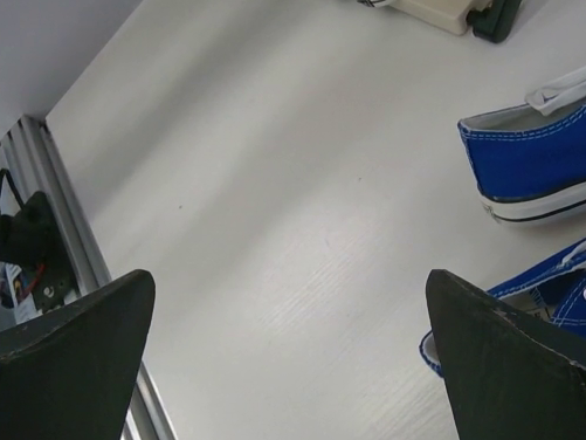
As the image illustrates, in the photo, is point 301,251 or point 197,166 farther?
point 197,166

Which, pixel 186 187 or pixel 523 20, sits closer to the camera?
pixel 523 20

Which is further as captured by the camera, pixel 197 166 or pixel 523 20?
pixel 197 166

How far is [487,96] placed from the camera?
15.36 inches

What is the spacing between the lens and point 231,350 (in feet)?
1.457

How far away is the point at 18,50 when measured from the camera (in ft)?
2.432

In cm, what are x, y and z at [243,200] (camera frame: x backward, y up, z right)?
(-49.4, 2.1, -5.3)

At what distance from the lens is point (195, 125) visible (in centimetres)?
57.3

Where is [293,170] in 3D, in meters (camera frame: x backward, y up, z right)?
(-0.473, 0.051, 0.000)

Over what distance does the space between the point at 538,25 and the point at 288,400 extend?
1.277 ft

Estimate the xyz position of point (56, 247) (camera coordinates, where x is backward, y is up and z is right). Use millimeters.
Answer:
(-624, -37, -321)

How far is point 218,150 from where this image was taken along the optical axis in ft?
1.765

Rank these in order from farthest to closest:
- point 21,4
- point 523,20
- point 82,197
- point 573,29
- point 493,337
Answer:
1. point 21,4
2. point 82,197
3. point 523,20
4. point 573,29
5. point 493,337

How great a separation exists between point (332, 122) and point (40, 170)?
510 mm

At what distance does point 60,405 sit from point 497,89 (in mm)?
398

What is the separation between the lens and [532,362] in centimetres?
8.3

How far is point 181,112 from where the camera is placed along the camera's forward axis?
1.949 ft

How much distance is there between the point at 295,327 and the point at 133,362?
0.294 m

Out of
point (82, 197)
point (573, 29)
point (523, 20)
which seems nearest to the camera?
point (573, 29)

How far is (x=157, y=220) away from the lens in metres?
0.554

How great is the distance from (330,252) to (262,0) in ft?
1.169

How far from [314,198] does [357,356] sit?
0.155m

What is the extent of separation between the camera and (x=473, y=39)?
413 mm
